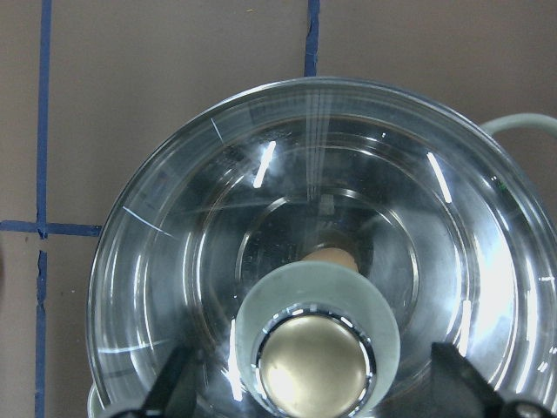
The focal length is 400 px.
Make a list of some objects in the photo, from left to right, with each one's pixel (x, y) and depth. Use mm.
- brown egg: [339, 256]; 279 mm
- clear glass bowl: [459, 245]; 256 mm
- white cable: [534, 122]; 200 mm

